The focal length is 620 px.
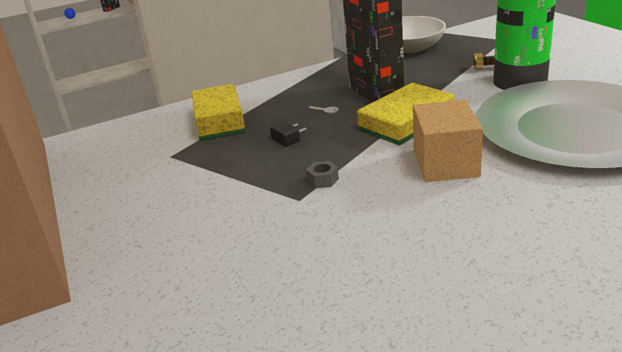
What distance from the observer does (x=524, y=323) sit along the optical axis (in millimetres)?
506

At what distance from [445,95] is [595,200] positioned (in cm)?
25.5

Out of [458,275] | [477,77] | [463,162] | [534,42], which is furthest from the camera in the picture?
[477,77]

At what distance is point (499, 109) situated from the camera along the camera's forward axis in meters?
0.82

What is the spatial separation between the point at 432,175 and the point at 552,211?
13.3cm

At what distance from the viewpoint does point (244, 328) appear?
0.54m

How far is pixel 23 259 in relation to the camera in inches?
21.72

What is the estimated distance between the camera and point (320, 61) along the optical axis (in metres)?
2.68

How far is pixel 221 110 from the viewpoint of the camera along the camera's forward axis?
844 millimetres

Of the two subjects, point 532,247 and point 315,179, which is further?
point 315,179

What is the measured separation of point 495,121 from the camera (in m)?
0.79

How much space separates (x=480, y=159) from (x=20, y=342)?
0.49 m

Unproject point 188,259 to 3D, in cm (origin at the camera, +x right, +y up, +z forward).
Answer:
(-12.3, -8.4, 62.6)

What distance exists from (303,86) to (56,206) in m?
0.42

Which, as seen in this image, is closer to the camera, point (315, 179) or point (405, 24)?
point (315, 179)

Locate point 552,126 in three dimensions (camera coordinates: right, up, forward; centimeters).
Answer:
(30.2, 6.2, 77.9)

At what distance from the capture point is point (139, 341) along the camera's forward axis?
1.752 feet

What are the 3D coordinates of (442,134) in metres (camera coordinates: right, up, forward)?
(0.142, 0.045, 0.674)

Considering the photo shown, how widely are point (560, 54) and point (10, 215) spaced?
828 millimetres

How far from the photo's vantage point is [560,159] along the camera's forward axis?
0.69 metres

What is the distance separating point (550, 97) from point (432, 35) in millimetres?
250

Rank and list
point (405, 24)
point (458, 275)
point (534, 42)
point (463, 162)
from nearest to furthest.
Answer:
point (458, 275) → point (463, 162) → point (534, 42) → point (405, 24)
